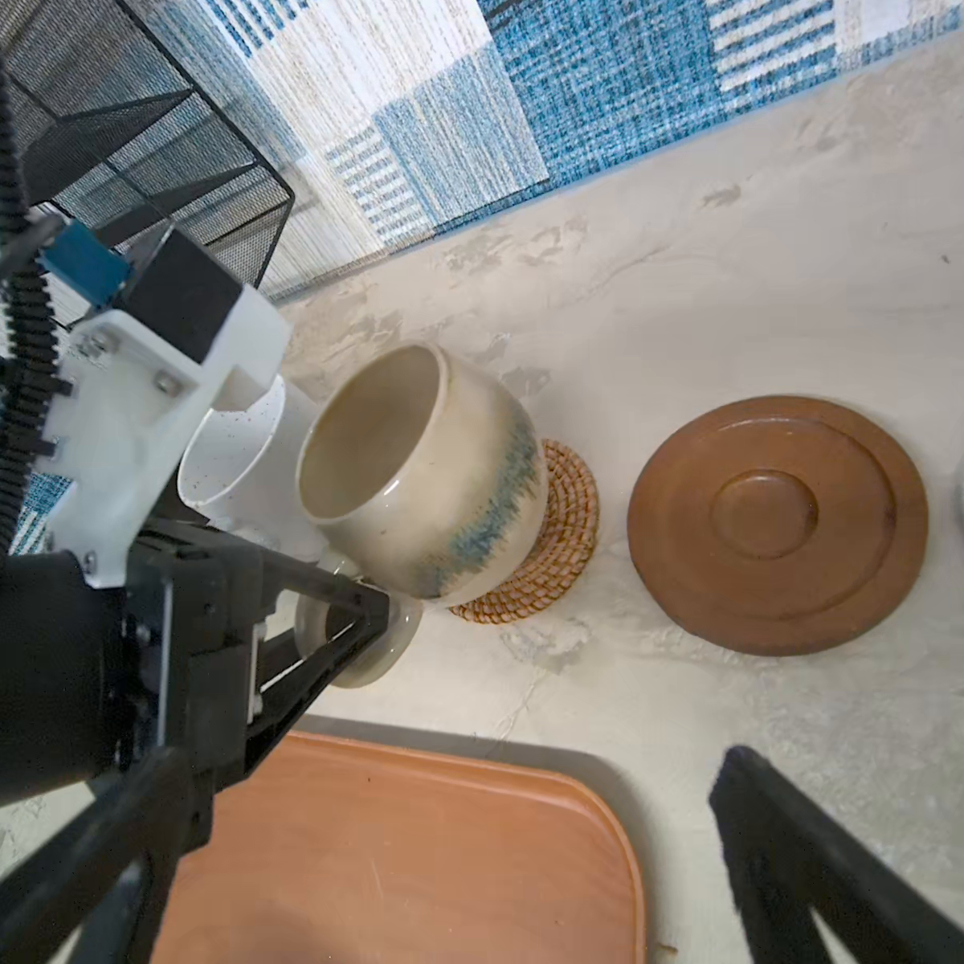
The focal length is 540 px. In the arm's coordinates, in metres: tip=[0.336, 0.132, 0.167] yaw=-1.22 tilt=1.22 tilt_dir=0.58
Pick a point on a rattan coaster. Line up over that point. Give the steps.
Rattan coaster: at (554, 564)
Where the gripper would land: (672, 869)
Error right in the image ≈ -0.024 m
Error up in the image ≈ 0.121 m
Image right, in the arm's axes = (cos(yaw), sin(yaw)) = (cos(-1.22), sin(-1.22)) = (0.344, -0.939)
Image up, in the arm's axes = (-sin(yaw), cos(yaw)) = (0.939, 0.344)
Move = error right × image right + error up × image up = -0.024 × (0.344, -0.939) + 0.121 × (0.939, 0.344) = (0.105, 0.064) m
Target = tip + move = (0.336, 0.132) + (0.105, 0.064) = (0.441, 0.196) m
Length of the move = √(0.105² + 0.064²) = 0.123 m
Already lined up (within 0.02 m)? 0.123 ≥ 0.02, so no
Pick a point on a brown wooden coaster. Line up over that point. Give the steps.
Brown wooden coaster: at (779, 500)
Where the gripper would land: (672, 869)
Error right in the image ≈ 0.079 m
Error up in the image ≈ 0.116 m
Image right, in the arm's axes = (cos(yaw), sin(yaw)) = (cos(-1.22), sin(-1.22)) = (0.344, -0.939)
Image up, in the arm's axes = (-sin(yaw), cos(yaw)) = (0.939, 0.344)
Move = error right × image right + error up × image up = 0.079 × (0.344, -0.939) + 0.116 × (0.939, 0.344) = (0.136, -0.034) m
Target = tip + move = (0.336, 0.132) + (0.136, -0.034) = (0.472, 0.098) m
Length of the move = √(0.136² + (-0.034)²) = 0.140 m
Already lined up (within 0.02 m)? 0.140 ≥ 0.02, so no
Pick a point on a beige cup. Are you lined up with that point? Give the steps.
Beige cup: at (421, 473)
Where the gripper would land: (672, 869)
Error right in the image ≈ -0.029 m
Error up in the image ≈ 0.101 m
Image right, in the arm's axes = (cos(yaw), sin(yaw)) = (cos(-1.22), sin(-1.22)) = (0.344, -0.939)
Image up, in the arm's axes = (-sin(yaw), cos(yaw)) = (0.939, 0.344)
Move = error right × image right + error up × image up = -0.029 × (0.344, -0.939) + 0.101 × (0.939, 0.344) = (0.085, 0.062) m
Target = tip + move = (0.336, 0.132) + (0.085, 0.062) = (0.421, 0.194) m
Length of the move = √(0.085² + 0.062²) = 0.105 m
Lined up (within 0.02 m)? 0.105 ≥ 0.02, so no
